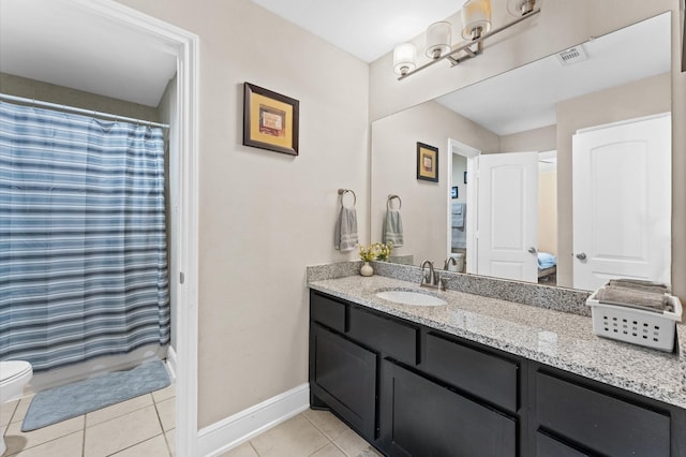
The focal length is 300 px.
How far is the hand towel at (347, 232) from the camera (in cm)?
207.2
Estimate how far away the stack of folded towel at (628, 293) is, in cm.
98.2
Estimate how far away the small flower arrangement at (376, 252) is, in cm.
219.9
